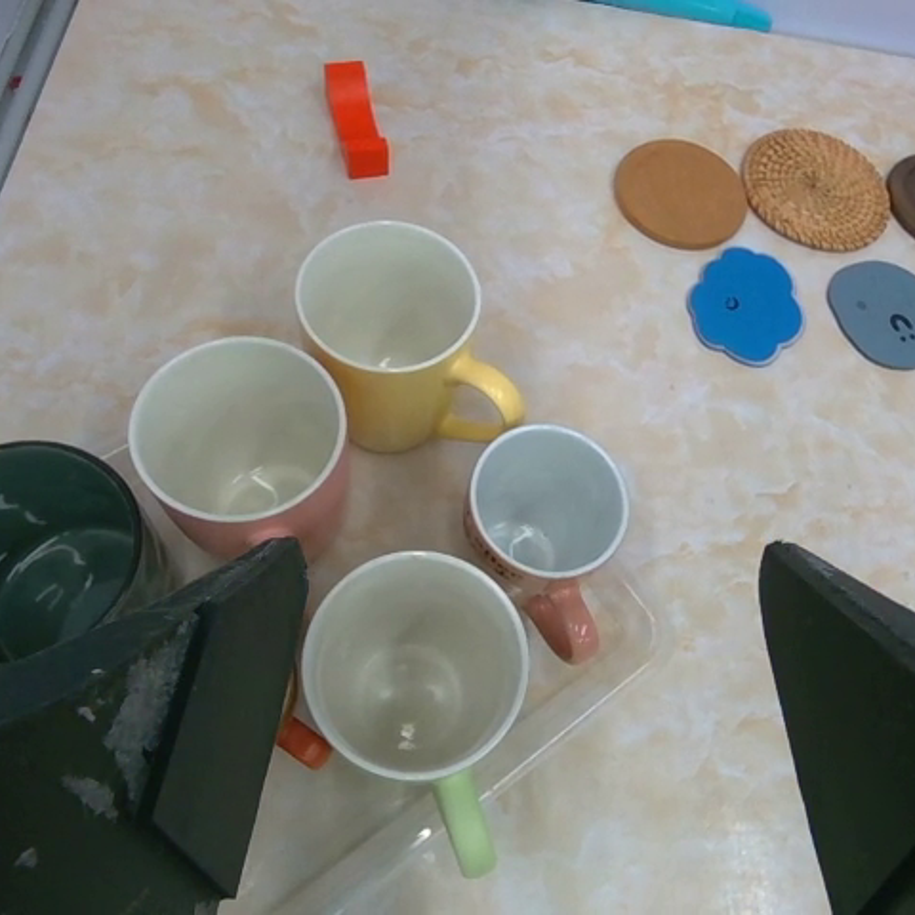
- Advance the TCP 7.9 in along its approach direction: would it remain short of the green cup seen at [21, 557]? (Y/N)
= N
- How much more must the gripper move forward for its fingers to be level with the pinkish cup seen at [549, 504] (inches)? Roughly is fine. Just the number.
= 6
- Would a 5 in advance of the TCP along its approach vector fall short of the blue cloud coaster seen at [746, 309]? (Y/N)
= Y
- Is the yellow cup seen at [386, 286] less than 20 in from where the fingers end? (Y/N)
= Y
- How far is the green cup seen at [21, 557] displaced sideways from the gripper fingers (inches)? Roughly is fine. Just the number. Count right as positive.
= -9
- how much to nudge the hand left or right for the blue cloud coaster seen at [746, 309]
(Unit: inches) Roughly is fine. Just the number. Use signs: + is right.
= 5
